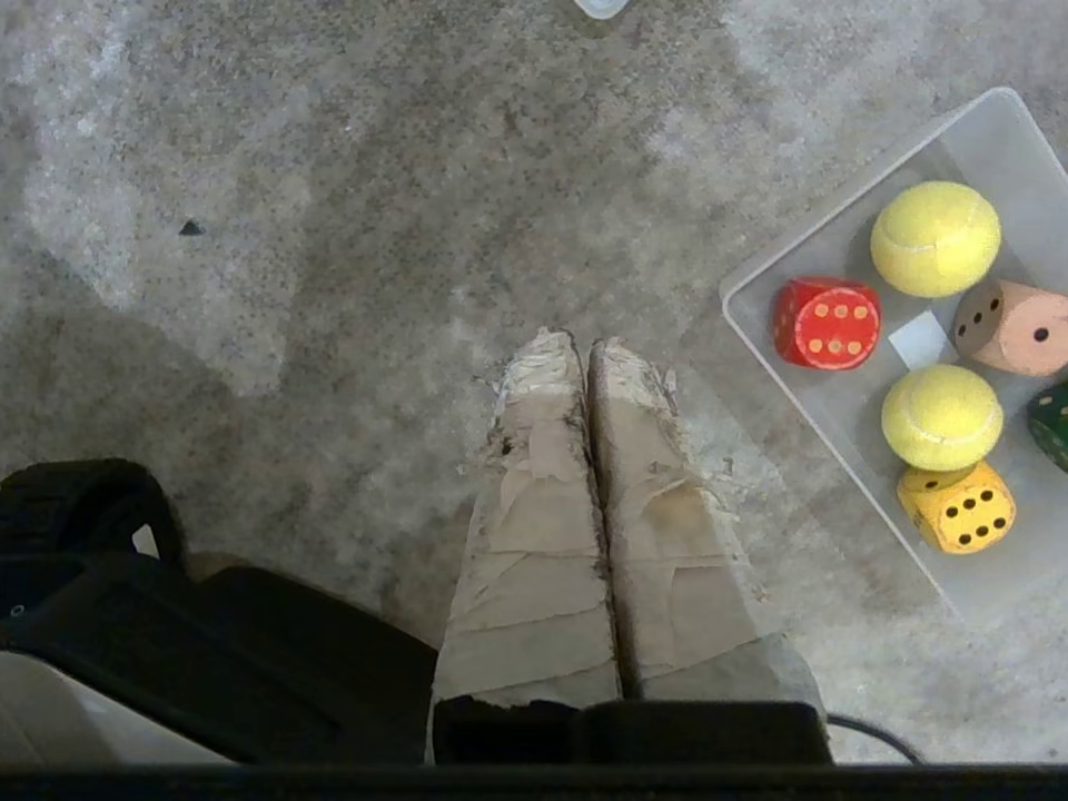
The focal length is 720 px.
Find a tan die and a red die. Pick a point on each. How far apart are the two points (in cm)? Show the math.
Tan die: pixel (1018, 328), depth ≈ 39.6 cm
Red die: pixel (826, 325), depth ≈ 40.1 cm
Offset across the image ≈ 10.7 cm
Depth offset = 40.1 - 39.6 = 0.5 cm
Distance = √(offset across the image² + depth offset²) = √(10.7² + 0.5²) = 10.7 cm
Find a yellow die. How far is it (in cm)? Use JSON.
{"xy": [960, 510], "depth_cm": 42.4}
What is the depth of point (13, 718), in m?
0.270
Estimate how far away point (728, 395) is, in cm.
46.8
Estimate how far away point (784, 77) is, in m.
0.415
